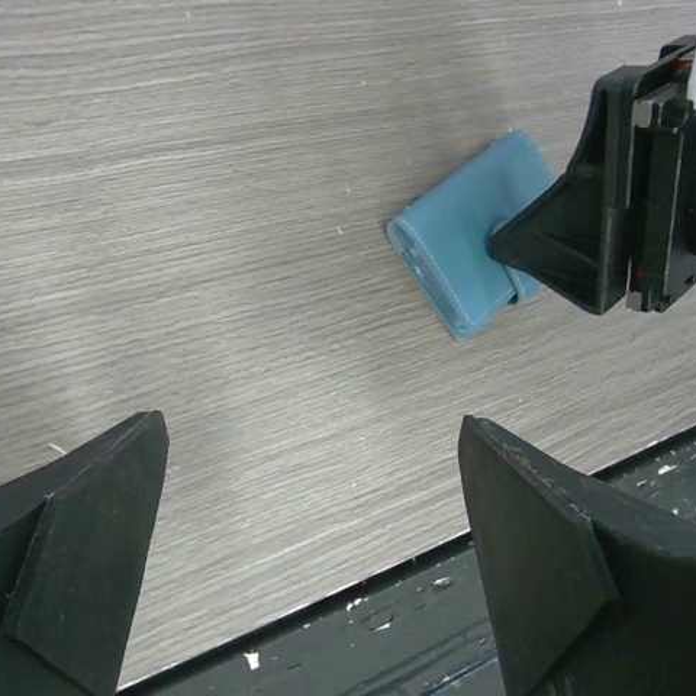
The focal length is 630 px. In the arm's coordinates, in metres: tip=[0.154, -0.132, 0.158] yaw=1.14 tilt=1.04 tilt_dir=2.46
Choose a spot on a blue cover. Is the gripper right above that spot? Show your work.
Blue cover: at (438, 232)
Where the gripper would land: (186, 427)
Offset right in the picture ≈ 0.123 m
Offset up in the picture ≈ 0.099 m
Picture right, in the arm's axes = (cos(yaw), sin(yaw)) = (cos(1.14), sin(1.14)) = (0.418, 0.909)
Picture up, in the arm's axes = (-sin(yaw), cos(yaw)) = (-0.909, 0.418)
Move = offset right * picture right + offset up * picture up = 0.123 * (0.418, 0.909) + 0.099 * (-0.909, 0.418) = (-0.039, 0.153) m
Goal = tip + move = (0.154, -0.132) + (-0.039, 0.153) = (0.115, 0.021) m
Distance to move = sqrt((-0.039)^2 + 0.153^2) = 0.158 m
Lined up (within 0.02 m)? 0.158 >= 0.02, so no
